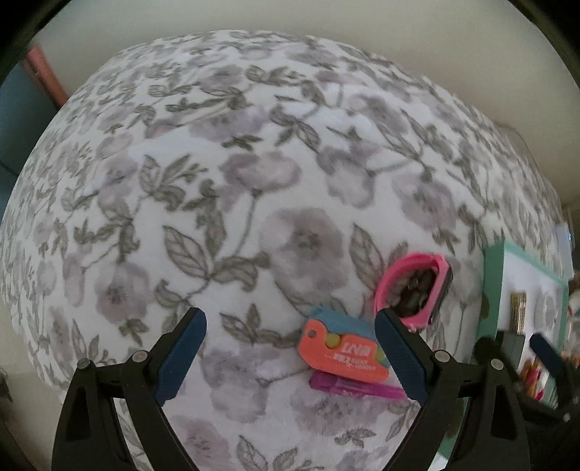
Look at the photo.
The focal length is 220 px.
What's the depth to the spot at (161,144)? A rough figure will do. 7 in
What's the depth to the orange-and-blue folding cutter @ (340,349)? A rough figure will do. 5 in
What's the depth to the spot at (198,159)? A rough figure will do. 7 in
